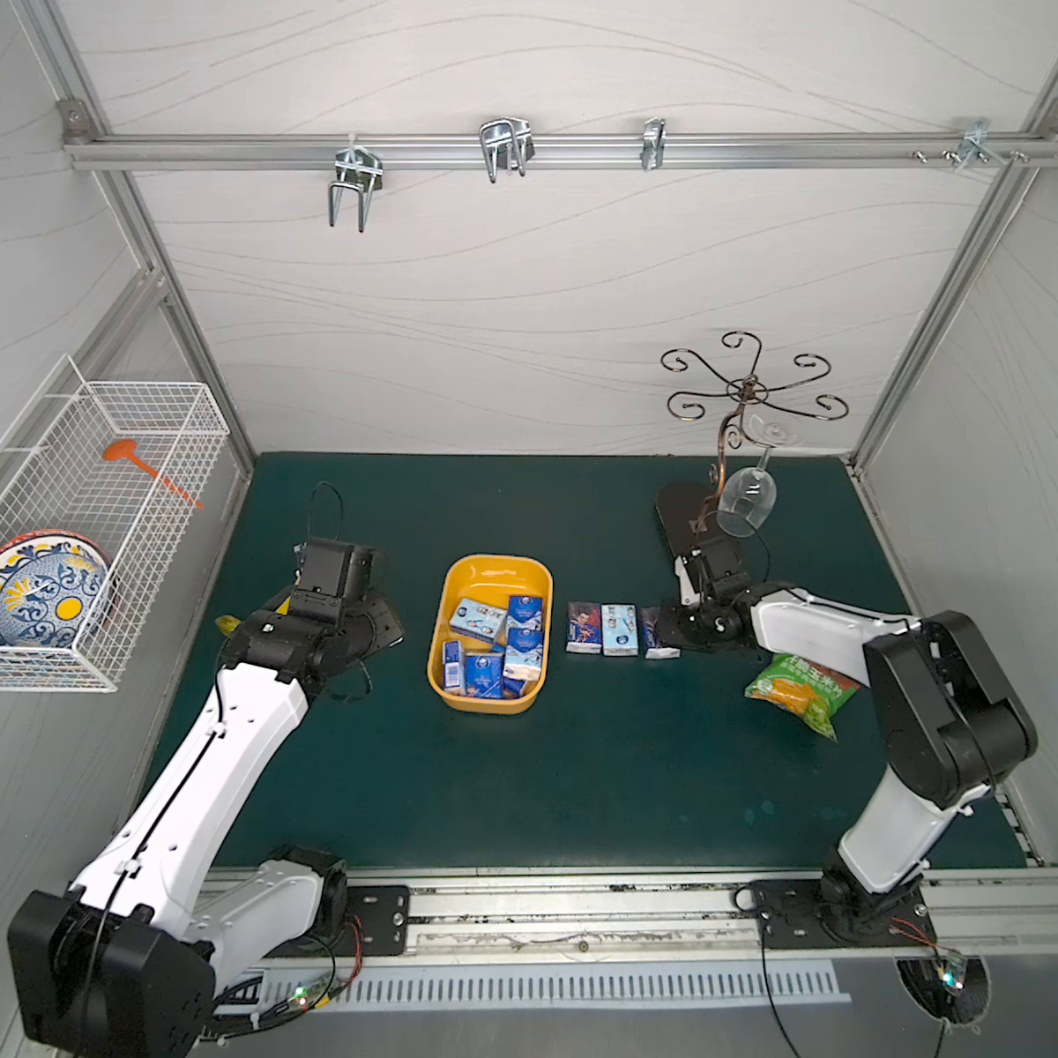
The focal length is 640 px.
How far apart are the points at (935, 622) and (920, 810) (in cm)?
15.5
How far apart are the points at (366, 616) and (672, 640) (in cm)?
41.4
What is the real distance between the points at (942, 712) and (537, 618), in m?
0.574
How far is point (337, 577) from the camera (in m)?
0.591
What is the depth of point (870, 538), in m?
1.131
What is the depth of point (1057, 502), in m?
0.816
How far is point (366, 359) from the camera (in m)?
1.088
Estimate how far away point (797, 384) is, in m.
0.875
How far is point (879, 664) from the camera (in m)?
0.507
